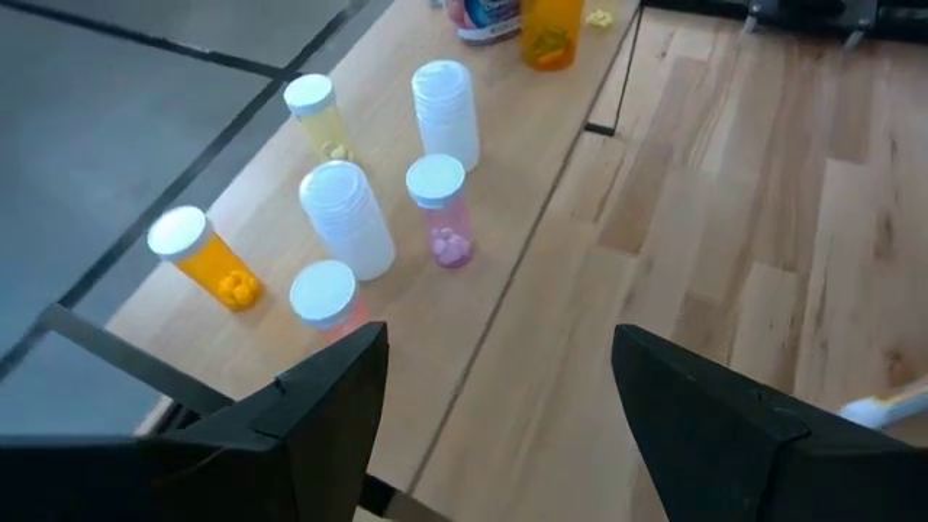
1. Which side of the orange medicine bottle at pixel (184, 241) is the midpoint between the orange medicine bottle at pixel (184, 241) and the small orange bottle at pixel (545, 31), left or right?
right
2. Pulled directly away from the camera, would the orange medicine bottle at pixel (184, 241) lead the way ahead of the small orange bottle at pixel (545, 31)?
no
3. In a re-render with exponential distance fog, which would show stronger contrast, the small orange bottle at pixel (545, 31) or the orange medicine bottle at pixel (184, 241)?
the orange medicine bottle
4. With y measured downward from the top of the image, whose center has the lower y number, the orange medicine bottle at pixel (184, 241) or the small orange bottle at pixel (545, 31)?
the small orange bottle
